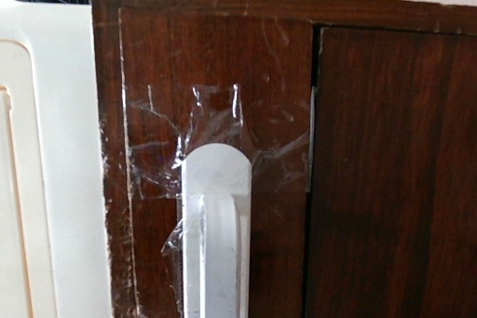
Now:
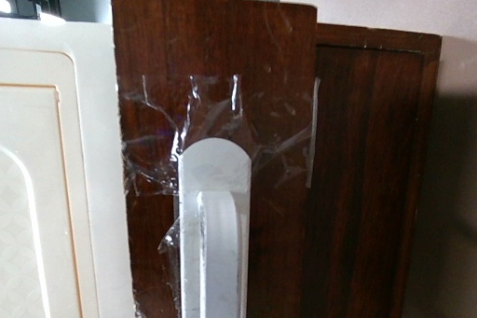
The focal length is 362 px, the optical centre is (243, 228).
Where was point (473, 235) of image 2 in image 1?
out of view
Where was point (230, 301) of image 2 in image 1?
moved
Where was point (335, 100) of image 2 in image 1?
[394, 105]
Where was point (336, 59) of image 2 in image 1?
[397, 48]
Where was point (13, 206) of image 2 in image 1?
out of view
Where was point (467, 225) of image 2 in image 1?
out of view
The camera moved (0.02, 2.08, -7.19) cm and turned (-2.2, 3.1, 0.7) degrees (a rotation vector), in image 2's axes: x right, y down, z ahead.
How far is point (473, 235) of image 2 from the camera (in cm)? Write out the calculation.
In image 1: out of view, so can't triangulate
Estimated depth: about 21.9 cm
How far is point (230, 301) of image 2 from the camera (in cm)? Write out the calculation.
In image 1: it moved, so can't triangulate
Estimated depth: about 13.5 cm
